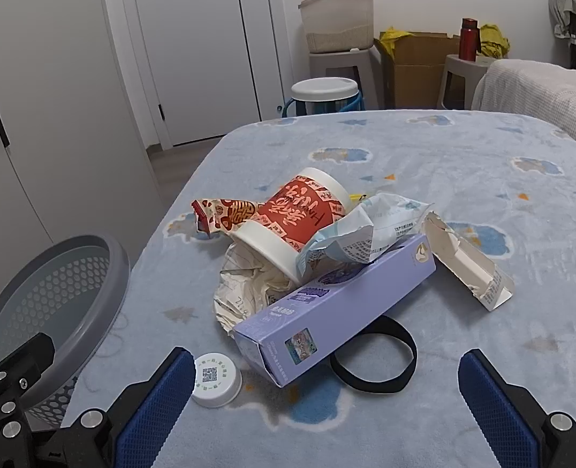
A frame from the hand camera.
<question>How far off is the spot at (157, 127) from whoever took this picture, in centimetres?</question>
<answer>Somewhere near 198.9 centimetres.</answer>
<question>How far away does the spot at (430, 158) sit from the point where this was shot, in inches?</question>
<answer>16.6 inches, roughly.</answer>
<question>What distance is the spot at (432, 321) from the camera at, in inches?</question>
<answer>Estimated at 8.7 inches.</answer>
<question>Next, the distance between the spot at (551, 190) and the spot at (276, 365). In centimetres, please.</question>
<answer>It comes to 40.1 centimetres.</answer>
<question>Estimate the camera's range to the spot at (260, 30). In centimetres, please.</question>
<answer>That's 158.2 centimetres.</answer>
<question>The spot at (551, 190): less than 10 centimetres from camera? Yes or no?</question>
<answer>No.</answer>
